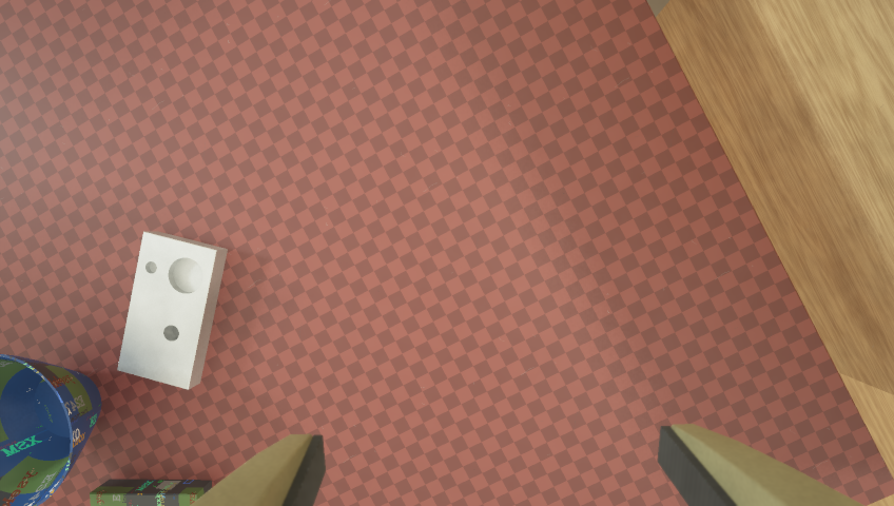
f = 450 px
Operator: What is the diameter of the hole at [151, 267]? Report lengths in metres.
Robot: 0.009
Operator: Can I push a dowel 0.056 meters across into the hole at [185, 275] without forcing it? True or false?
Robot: false
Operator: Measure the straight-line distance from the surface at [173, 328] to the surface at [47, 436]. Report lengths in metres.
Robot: 0.140
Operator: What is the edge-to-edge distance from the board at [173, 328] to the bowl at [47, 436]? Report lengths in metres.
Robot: 0.024
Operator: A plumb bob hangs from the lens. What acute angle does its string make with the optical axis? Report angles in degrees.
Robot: 5
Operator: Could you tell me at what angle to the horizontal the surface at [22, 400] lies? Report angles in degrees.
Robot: 59
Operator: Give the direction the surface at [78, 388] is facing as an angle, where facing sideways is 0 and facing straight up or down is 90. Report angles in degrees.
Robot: 29
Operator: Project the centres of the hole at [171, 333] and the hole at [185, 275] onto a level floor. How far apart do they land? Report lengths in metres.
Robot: 0.046
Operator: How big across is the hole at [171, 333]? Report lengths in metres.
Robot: 0.012
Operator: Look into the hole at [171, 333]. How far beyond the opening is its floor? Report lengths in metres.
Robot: 0.010
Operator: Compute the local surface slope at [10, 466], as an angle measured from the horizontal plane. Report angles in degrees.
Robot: 61
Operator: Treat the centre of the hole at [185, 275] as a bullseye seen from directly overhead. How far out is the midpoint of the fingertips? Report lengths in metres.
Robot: 0.225
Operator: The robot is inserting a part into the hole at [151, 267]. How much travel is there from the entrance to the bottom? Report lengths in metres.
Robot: 0.004
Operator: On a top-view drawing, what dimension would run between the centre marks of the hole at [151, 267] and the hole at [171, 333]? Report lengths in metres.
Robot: 0.052
